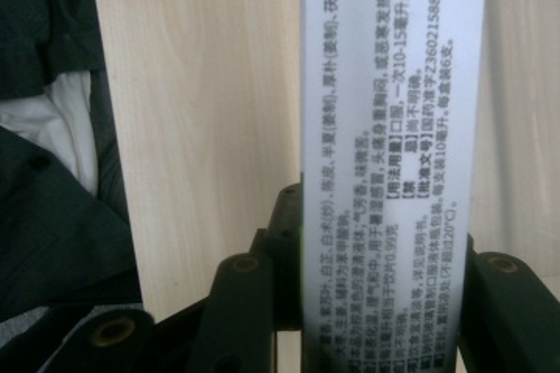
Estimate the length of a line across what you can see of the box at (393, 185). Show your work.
Physical span ≈ 3.2 cm
Edges: (302, 185), (470, 186)
Span in pixels = sqrt((470 - 302)^2 + (186 - 185)^2) = 168 px
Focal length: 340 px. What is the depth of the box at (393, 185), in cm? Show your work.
Depth = focal length * physical span / span in pixels = 340 * 3.2 / 168 = 6.5 cm
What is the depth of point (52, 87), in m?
0.337
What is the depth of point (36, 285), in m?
0.342
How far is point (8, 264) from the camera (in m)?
0.318
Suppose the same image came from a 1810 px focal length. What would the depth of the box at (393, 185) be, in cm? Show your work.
Depth = focal length * physical span / span in pixels = 1810 * 3.2 / 168 = 34.5 cm
